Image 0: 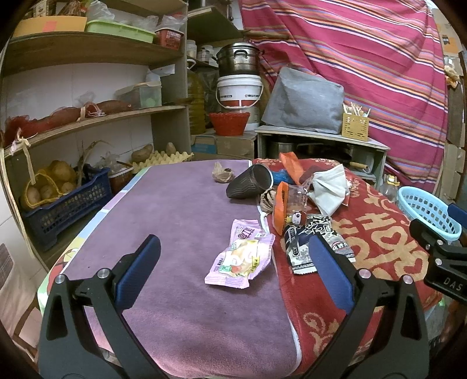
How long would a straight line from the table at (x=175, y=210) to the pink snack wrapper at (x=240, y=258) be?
approximately 19.6 cm
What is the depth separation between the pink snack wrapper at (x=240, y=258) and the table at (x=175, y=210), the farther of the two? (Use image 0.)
approximately 14.5 cm
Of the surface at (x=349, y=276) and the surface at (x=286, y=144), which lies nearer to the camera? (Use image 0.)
the surface at (x=349, y=276)
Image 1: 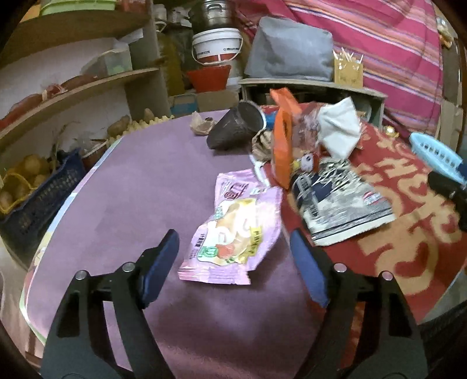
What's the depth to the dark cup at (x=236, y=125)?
approximately 23.9 cm
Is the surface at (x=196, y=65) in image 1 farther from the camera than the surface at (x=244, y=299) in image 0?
yes
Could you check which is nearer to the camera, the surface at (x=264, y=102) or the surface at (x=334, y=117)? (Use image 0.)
the surface at (x=334, y=117)
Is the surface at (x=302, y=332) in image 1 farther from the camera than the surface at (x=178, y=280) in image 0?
no
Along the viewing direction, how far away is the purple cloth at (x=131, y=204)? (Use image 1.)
approximately 20.8 cm
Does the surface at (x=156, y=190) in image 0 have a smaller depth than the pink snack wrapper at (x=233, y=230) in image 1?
no
